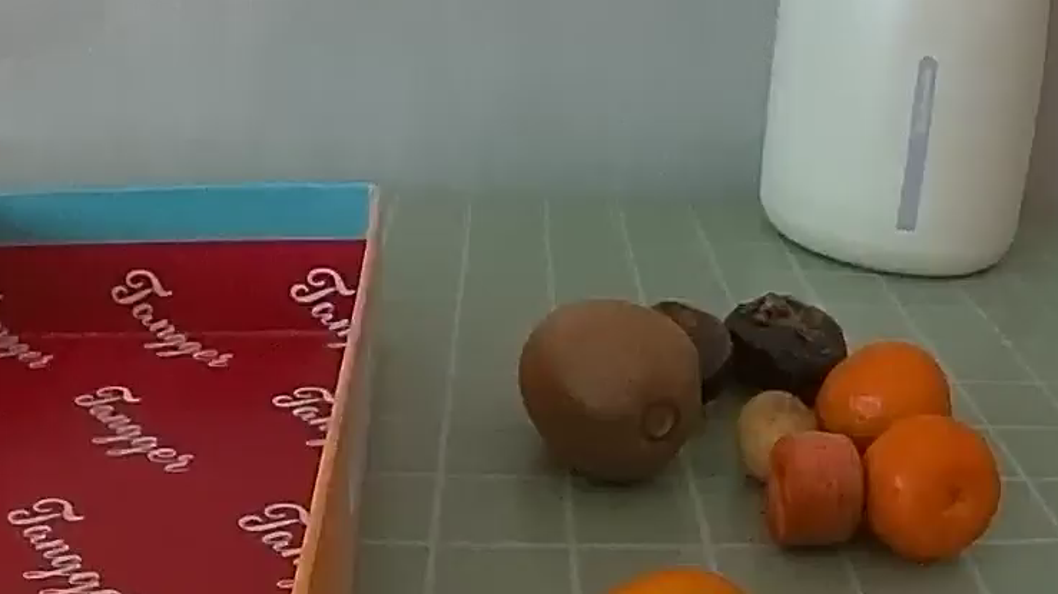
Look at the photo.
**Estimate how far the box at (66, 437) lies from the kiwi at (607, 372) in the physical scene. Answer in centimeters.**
They're about 17.2 cm apart.

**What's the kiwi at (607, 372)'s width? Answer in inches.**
Best guess: 2.0 in.

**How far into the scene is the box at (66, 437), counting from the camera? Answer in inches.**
It's 12.6 in away.

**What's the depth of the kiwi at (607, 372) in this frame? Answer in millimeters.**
It's roughly 295 mm from the lens.

